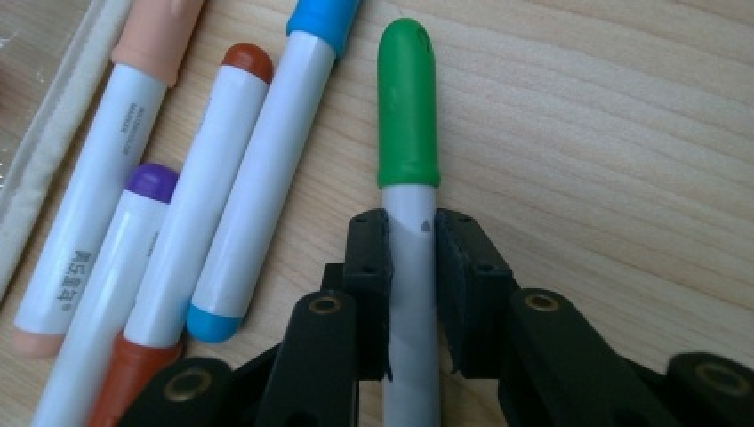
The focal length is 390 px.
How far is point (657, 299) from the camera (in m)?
0.105
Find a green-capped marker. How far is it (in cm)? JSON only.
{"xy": [409, 134], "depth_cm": 8.5}
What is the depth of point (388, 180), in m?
0.087
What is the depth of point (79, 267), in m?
0.110
